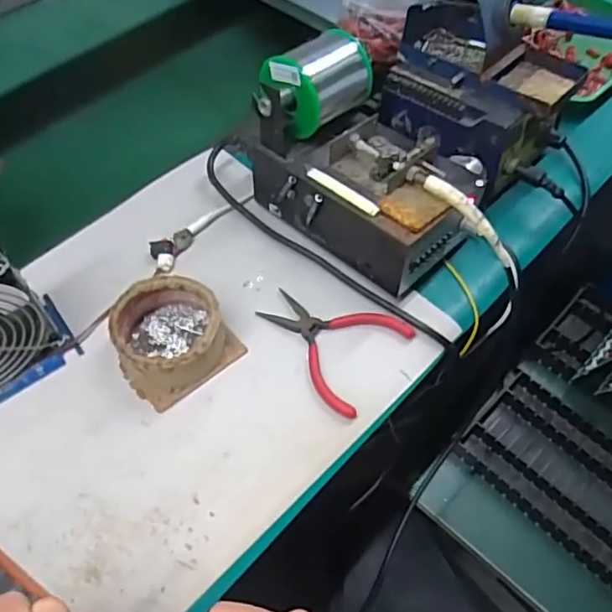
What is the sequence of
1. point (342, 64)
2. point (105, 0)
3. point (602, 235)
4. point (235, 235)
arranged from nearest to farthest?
point (342, 64), point (235, 235), point (105, 0), point (602, 235)

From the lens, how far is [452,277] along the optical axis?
512 mm

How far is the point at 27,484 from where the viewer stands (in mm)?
414

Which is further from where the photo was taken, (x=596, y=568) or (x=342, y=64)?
(x=596, y=568)

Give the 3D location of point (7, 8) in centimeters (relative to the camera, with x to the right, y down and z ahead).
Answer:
(-39.2, -39.1, 74.9)

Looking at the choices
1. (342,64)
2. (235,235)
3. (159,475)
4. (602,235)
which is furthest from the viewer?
(602,235)

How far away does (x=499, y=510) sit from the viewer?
2.215 ft

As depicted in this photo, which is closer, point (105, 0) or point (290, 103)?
point (290, 103)

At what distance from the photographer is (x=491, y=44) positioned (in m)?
0.482

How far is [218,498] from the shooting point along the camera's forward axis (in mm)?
408

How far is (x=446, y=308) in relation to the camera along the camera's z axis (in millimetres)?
502

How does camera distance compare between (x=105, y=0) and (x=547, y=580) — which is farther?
(x=105, y=0)

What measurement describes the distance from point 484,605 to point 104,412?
0.764 m

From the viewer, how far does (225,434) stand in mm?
431

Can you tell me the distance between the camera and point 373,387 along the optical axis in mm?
455

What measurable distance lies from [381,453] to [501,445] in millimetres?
144

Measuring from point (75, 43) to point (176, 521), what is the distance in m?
0.645

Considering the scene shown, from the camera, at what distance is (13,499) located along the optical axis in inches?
16.01

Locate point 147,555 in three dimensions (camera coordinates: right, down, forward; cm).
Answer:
(-10.8, 16.9, 38.7)

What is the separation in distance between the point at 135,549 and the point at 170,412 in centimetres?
10.0

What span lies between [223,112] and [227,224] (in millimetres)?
258

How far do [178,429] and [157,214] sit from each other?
228mm

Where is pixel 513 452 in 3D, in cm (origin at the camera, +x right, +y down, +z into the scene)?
(25.6, 18.1, 70.3)
